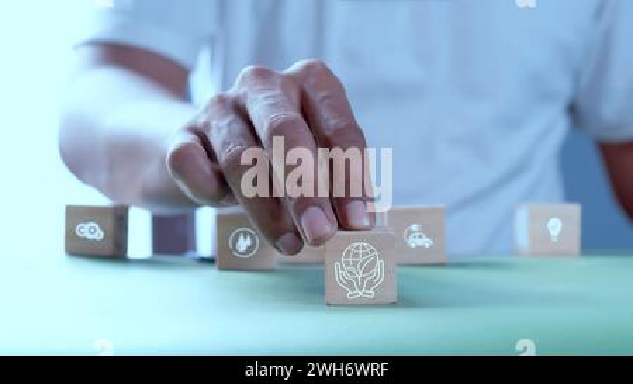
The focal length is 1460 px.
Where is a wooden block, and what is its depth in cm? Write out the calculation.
Location: (360, 267)
Edges: (345, 303), (379, 228)
Span in the image = sqrt((379 - 345)**2 + (303 - 228)**2) = 82 px
Real span ~ 3.6 cm
Distance = focal length * real span / span in the image = 1460 * 3.6 / 82 = 64.1 cm
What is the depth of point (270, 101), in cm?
67.7
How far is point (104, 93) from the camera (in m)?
0.890
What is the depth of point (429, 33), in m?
0.860
